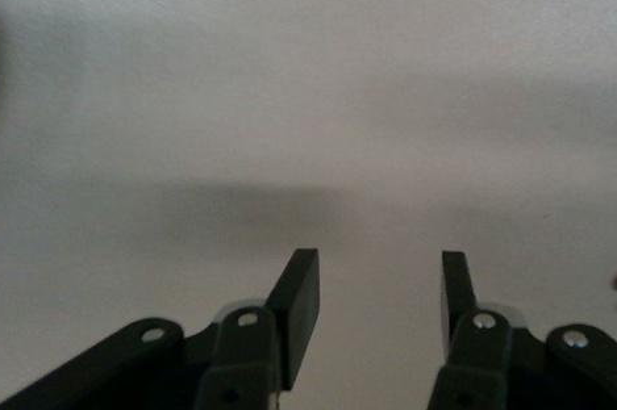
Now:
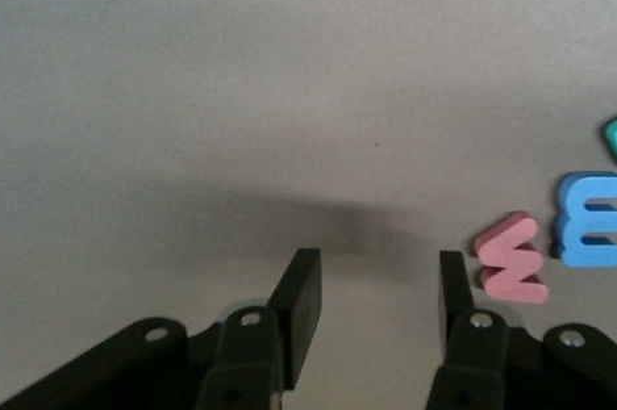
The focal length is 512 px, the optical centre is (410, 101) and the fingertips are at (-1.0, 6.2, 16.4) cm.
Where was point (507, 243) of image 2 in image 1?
out of view
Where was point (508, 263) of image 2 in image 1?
out of view
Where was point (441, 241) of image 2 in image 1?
[594, 281]
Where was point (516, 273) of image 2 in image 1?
out of view
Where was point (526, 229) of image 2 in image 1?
out of view
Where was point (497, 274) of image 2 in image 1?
out of view
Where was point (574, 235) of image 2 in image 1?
out of view
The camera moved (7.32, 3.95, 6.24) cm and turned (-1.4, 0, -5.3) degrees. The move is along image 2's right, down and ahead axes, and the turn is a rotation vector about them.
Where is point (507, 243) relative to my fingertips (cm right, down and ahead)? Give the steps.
Match in image 1: out of view, so can't triangulate
Estimated depth ≈ 19.3 cm
Right of the camera = (x − centre x) × depth ÷ focal length = (507 − 410) × 19.3 ÷ 512 = 3.7 cm
Down from the camera = (y − centre y) × depth ÷ focal length = (243 − 101) × 19.3 ÷ 512 = 5.4 cm
Offset = (right, down, depth) − fingertips = (3.7, 5.4, 19.3) − (-1.0, 6.2, 16.4) = (4.7, -0.8, 2.9) cm
Between the fingers? no
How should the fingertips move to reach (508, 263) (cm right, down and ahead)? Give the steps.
Match in image 1: out of view, so can't triangulate
Estimated depth ≈ 19.4 cm
Right of the camera = (x − centre x) × depth ÷ focal length = (508 − 410) × 19.4 ÷ 512 = 3.7 cm
Down from the camera = (y − centre y) × depth ÷ focal length = (263 − 101) × 19.4 ÷ 512 = 6.1 cm
Offset = (right, down, depth) − fingertips = (3.7, 6.1, 19.4) − (-1.0, 6.2, 16.4) = (4.7, -0.1, 3.0) cm
Between the fingers? no
